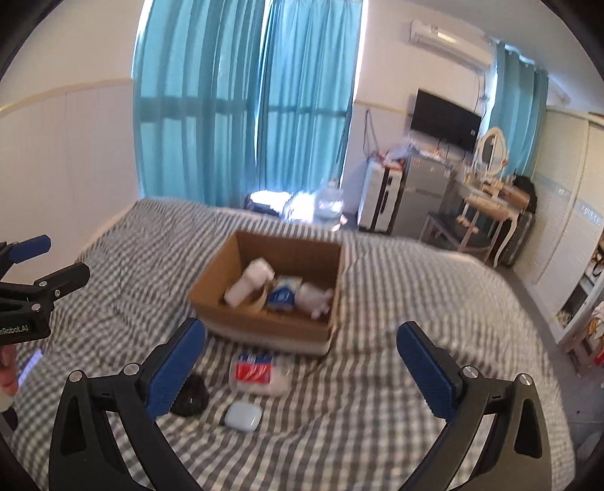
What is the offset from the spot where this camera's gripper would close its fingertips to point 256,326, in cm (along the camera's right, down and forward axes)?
(-6.6, 6.8, 19.0)

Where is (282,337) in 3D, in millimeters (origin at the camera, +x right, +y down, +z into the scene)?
(-27, 122, 324)

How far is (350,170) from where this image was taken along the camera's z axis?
2.237 meters

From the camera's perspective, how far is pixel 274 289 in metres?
0.456

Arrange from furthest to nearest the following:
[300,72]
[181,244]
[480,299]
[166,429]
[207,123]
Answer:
[300,72] > [207,123] > [181,244] > [480,299] > [166,429]

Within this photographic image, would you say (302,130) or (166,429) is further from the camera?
(302,130)

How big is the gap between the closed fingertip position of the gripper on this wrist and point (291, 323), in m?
0.179

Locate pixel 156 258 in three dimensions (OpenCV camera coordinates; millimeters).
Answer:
(-370, 13, 512)

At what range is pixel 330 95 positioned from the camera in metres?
1.911

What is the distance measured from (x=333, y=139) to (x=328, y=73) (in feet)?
2.366

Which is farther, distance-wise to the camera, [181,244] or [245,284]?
[181,244]

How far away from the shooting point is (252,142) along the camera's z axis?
7.018 feet

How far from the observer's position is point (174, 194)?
1.204m

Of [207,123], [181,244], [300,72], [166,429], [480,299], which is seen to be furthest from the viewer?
[300,72]

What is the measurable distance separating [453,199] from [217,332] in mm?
2408

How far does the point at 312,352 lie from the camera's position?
34.6 cm

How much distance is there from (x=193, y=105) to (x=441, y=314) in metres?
1.521

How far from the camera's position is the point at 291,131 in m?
2.158

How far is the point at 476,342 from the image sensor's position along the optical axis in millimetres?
298

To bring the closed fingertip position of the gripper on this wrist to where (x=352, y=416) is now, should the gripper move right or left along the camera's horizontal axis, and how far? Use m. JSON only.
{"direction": "right", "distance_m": 0.063}

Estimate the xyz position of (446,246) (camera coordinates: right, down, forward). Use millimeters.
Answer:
(1519, -72, 2100)

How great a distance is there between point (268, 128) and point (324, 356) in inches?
92.54

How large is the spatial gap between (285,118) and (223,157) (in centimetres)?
88.5

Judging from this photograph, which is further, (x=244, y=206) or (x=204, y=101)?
(x=244, y=206)

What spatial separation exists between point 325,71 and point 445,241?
2.142m

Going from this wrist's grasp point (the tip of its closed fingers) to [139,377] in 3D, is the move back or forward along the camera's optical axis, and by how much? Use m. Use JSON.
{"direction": "back", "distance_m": 0.072}

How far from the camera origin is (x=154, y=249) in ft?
1.755
